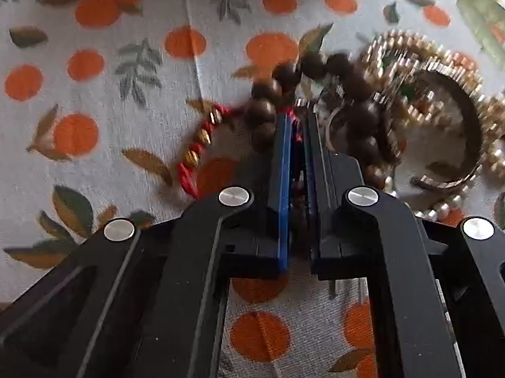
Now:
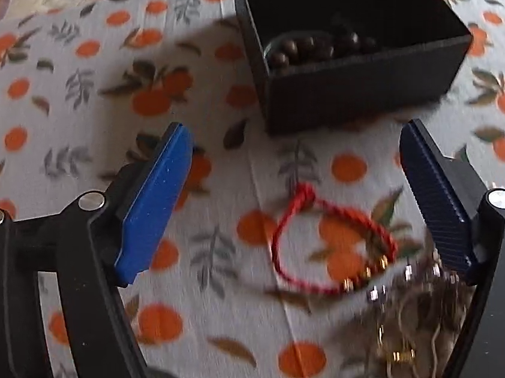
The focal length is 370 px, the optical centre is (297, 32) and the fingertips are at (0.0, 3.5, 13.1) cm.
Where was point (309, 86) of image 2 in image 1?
out of view
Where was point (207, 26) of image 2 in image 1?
out of view
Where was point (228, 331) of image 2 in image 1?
[145, 144]
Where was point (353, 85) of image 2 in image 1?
out of view
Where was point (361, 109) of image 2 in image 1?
out of view
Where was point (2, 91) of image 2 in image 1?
out of view
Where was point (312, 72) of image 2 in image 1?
out of view
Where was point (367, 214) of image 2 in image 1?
[295, 41]
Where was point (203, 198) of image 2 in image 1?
[135, 16]
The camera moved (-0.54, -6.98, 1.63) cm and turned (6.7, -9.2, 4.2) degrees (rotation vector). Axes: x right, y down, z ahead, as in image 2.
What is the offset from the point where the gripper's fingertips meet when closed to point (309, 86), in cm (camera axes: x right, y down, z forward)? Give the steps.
Match in image 1: out of view, so can't triangulate
Depth: about 18.6 cm
Right of the camera = (x - centre x) * depth / focal length = (309 - 297) * 18.6 / 370 = 0.6 cm
Down from the camera = (y - centre y) * depth / focal length = (86 - 32) * 18.6 / 370 = 2.7 cm
Offset = (right, down, depth) - fingertips = (0.6, 2.7, 18.6) - (0.0, 3.5, 13.1) = (0.6, -0.8, 5.5) cm
Between the fingers? no
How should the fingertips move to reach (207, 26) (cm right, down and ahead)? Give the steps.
Match in image 1: out of view, so can't triangulate
Depth: about 28.6 cm
Right of the camera = (x - centre x) * depth / focal length = (207 - 297) * 28.6 / 370 = -7.0 cm
Down from the camera = (y - centre y) * depth / focal length = (26 - 32) * 28.6 / 370 = -0.5 cm
Offset = (right, down, depth) - fingertips = (-7.0, -0.5, 28.6) - (0.0, 3.5, 13.1) = (-7.0, -4.0, 15.5) cm
Between the fingers? no
